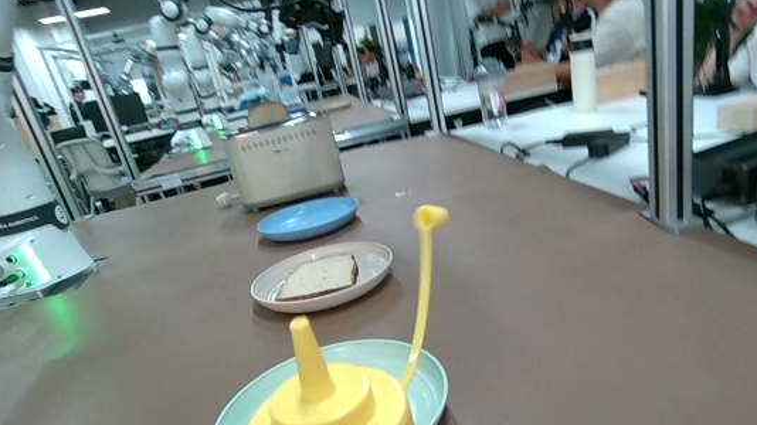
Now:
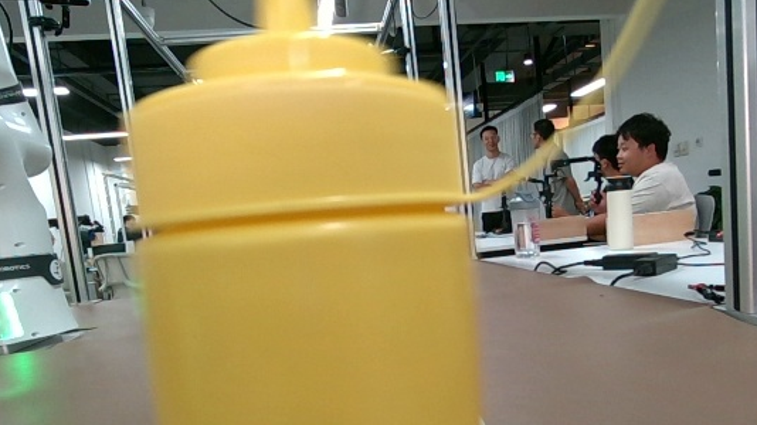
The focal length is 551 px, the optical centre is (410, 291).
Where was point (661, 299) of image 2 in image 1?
[604, 197]
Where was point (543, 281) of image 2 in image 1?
[507, 171]
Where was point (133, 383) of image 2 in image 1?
[174, 330]
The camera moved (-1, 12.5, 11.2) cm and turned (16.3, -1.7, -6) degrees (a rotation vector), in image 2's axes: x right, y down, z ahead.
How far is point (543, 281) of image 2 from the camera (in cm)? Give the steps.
In image 1: (507, 171)
Lens distortion: small
Corrected for the turn = (507, 171) rotated by (-16.3, 1.7, 6) degrees = (526, 341)
Parallax in y = 341 - 281 = 60 px
Pixels from centre = 341 - 291 = 50 px
Depth = (focal length × move down - pixels from centre × move ahead) / parallax = (551 × 12.5 - 50 × 11.2) / 60 = (6887.5 - 560) / 60 = 6327.5 / 60 = 105.5 cm
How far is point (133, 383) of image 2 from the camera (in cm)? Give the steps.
In image 1: (174, 330)
Lens distortion: small
Corrected for the turn = (174, 330) rotated by (-16.3, 1.7, 6) degrees = (169, 467)
Parallax in y = 467 - 383 = 84 px
Pixels from centre = 467 - 291 = 176 px
Depth = (focal length × move down - pixels from centre × move ahead) / parallax = (551 × 12.5 - 176 × 11.2) / 84 = (6887.5 - 1971.2) / 84 = 4916.3 / 84 = 58.5 cm
